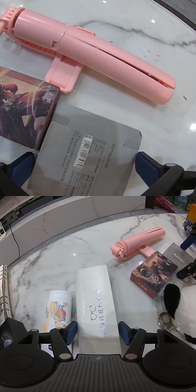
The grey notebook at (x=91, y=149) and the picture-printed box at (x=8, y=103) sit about 8 cm from each other.
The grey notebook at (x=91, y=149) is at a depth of 13 cm.
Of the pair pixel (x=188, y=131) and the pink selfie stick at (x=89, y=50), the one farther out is pixel (x=188, y=131).
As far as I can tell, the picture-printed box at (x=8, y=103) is 14 cm from the camera.
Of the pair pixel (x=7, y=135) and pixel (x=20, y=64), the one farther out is pixel (x=20, y=64).
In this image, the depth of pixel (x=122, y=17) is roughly 22 cm.
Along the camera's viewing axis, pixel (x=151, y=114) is 19 cm out.
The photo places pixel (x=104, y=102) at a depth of 18 cm.
